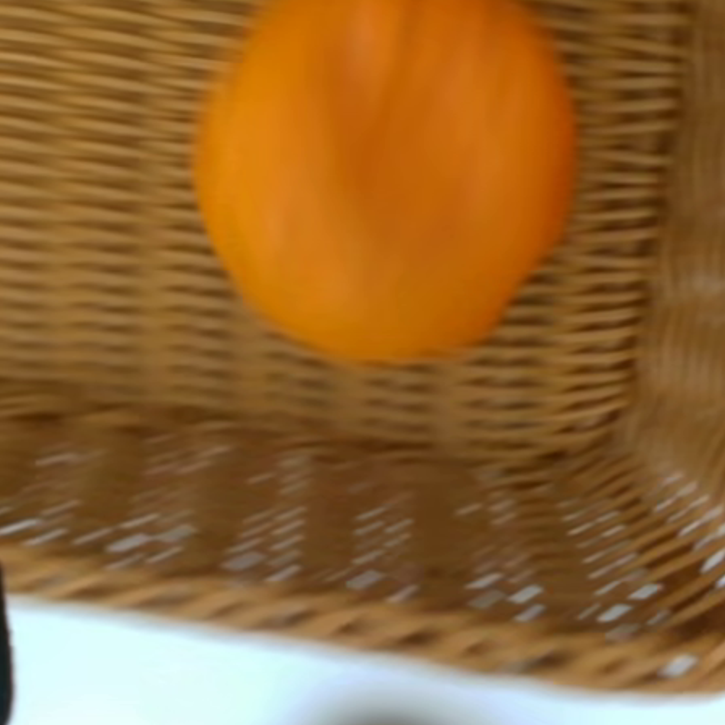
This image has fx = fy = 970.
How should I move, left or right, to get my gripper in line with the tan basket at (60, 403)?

left

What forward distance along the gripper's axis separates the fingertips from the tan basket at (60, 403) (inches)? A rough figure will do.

5

